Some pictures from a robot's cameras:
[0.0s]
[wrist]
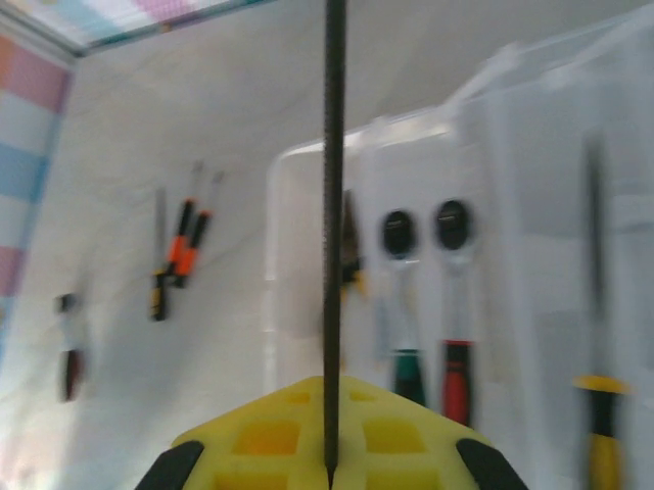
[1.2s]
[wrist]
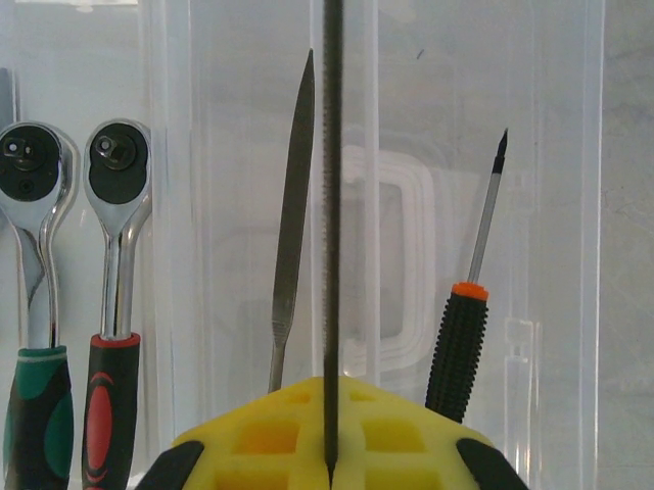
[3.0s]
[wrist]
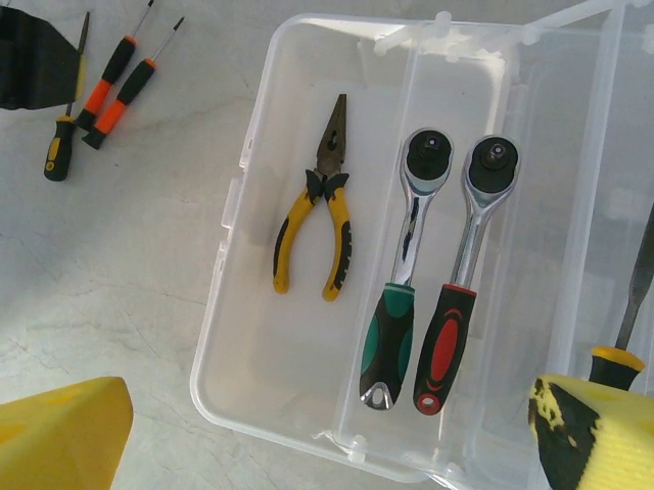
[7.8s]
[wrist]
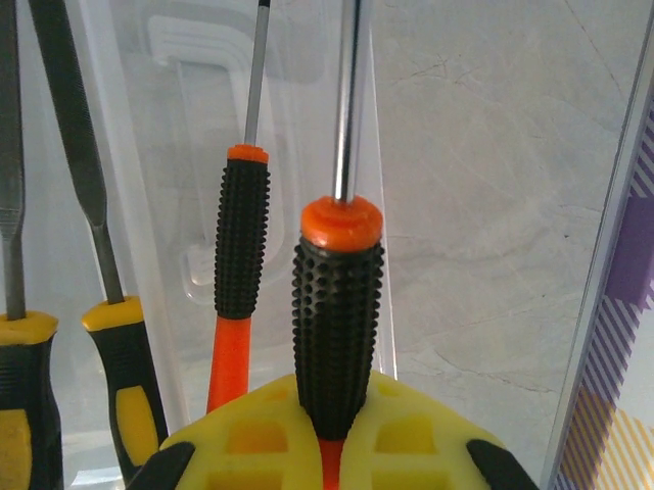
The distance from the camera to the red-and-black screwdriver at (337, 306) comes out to 6.6 cm.
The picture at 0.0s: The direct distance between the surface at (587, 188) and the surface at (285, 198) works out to 22.6 cm.
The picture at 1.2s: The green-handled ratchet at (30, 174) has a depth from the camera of 14.7 cm.
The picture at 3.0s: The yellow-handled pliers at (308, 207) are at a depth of 30.6 cm.
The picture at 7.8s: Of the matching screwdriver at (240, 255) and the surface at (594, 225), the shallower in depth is the matching screwdriver at (240, 255).
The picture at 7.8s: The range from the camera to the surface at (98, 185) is 10.1 cm.
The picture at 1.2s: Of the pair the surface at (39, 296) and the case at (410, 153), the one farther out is the case at (410, 153).
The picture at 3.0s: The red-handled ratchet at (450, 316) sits 20.1 cm from the camera.
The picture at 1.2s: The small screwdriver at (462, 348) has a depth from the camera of 12.1 cm.
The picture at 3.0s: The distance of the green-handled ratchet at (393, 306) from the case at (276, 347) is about 13.0 cm.
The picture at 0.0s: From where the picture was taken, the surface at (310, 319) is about 35.3 cm away.
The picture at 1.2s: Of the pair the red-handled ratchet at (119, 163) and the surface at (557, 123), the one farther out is the surface at (557, 123).
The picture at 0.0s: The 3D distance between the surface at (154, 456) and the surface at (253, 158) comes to 35.1 cm.
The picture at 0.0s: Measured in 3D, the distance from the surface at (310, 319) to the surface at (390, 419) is 28.5 cm.
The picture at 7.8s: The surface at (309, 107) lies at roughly 22.0 cm from the camera.
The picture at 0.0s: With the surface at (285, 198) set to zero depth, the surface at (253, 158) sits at 11.0 cm.
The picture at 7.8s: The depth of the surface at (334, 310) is 6.6 cm.
